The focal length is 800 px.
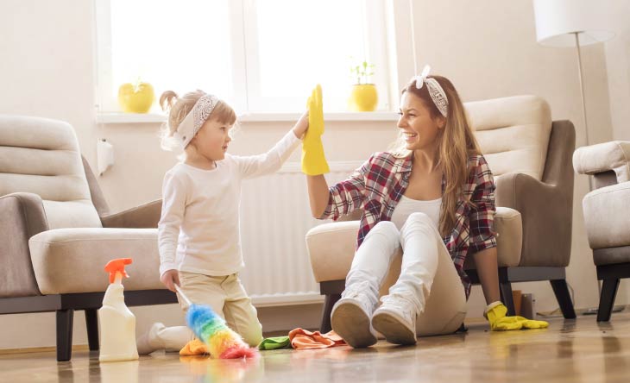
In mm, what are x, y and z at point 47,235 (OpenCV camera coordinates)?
(-764, 127, 2270)

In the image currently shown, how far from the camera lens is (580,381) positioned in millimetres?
849

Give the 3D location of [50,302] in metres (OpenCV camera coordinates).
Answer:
(-0.76, 0.32, 2.29)

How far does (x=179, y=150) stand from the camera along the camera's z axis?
3.51 meters

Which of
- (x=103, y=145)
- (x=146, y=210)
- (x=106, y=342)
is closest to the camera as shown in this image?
(x=106, y=342)

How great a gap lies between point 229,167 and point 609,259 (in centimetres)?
115

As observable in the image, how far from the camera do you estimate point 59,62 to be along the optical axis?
3455mm

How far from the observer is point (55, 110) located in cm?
342

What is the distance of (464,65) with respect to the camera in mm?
3875

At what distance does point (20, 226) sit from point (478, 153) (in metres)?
1.34

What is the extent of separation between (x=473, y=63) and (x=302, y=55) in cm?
84

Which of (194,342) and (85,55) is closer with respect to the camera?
(194,342)

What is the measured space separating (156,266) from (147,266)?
31mm

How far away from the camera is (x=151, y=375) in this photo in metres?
1.36

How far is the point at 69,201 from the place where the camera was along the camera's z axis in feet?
9.86

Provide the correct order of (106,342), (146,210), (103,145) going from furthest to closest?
(103,145)
(146,210)
(106,342)

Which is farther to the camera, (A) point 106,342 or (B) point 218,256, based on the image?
(B) point 218,256

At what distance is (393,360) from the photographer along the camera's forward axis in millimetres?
1318

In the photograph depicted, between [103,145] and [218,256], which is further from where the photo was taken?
[103,145]

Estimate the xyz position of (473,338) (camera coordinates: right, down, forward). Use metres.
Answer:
(0.36, 0.33, 1.79)

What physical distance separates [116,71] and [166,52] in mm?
259

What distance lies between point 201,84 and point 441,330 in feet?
6.99

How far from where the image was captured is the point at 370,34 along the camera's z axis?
12.9 feet
